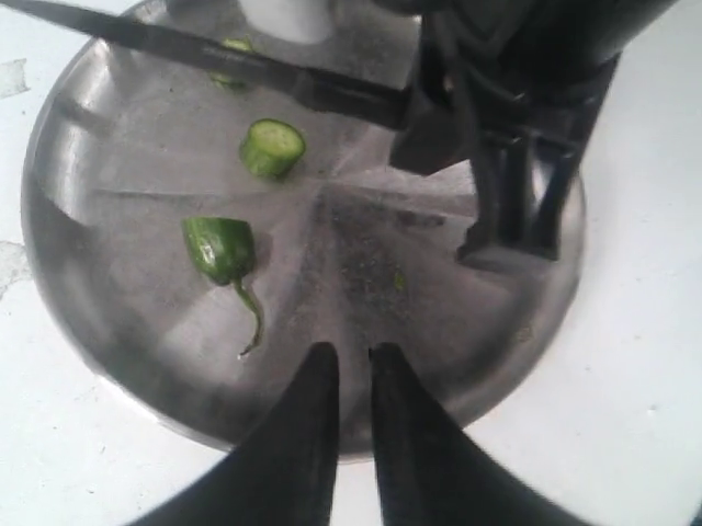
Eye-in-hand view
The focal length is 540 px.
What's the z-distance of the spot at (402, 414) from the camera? approximately 3.8 inches
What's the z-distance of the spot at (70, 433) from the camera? approximately 8.0 inches
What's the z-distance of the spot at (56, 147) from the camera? approximately 9.9 inches
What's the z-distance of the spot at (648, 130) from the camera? approximately 12.6 inches
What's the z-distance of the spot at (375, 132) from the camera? approximately 11.2 inches
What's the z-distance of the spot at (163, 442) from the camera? approximately 8.1 inches
